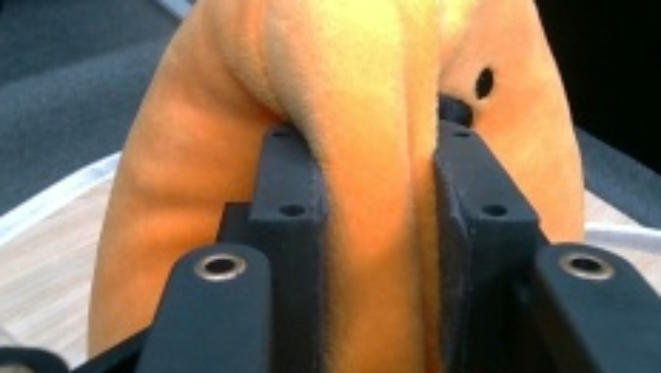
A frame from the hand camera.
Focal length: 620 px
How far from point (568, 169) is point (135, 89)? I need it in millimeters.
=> approximately 1530 millimeters
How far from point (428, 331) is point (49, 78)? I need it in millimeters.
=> approximately 1639 millimeters
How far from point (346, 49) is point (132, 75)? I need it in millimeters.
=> approximately 1601 millimeters
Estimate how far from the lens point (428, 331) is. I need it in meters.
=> approximately 0.091 meters
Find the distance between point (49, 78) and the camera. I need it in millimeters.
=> approximately 1529 millimeters
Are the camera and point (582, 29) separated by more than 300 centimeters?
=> no
